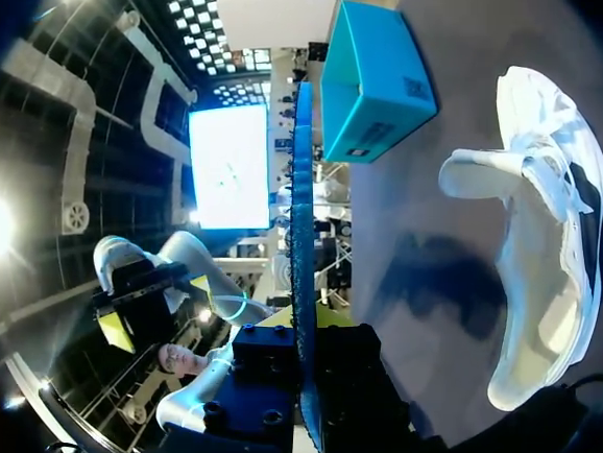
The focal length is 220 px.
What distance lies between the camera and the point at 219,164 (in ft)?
5.323

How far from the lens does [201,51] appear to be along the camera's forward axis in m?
4.358

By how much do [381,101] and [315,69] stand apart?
602.6 centimetres

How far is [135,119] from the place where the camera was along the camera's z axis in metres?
3.333

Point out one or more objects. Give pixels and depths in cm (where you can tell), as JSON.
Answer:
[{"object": "insole", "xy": [303, 229], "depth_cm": 5.7}, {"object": "shoe", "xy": [544, 249]}]

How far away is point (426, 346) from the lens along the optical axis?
0.330 metres

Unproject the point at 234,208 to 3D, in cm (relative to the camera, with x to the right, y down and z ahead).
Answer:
(-57.1, -15.3, 180.0)

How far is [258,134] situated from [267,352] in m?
1.680

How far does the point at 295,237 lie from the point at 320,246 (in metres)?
2.761

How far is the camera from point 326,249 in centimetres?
278.2

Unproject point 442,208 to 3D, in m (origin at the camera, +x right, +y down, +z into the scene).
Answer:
(0.234, -0.030, 0.310)

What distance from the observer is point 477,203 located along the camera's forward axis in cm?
22.8

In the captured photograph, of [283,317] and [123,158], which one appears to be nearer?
[283,317]

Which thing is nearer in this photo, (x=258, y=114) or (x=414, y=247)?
(x=414, y=247)

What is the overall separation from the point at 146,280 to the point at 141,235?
510.0 centimetres

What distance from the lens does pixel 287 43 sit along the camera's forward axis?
4.283 metres

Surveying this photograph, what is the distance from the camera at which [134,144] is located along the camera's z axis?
3495 millimetres
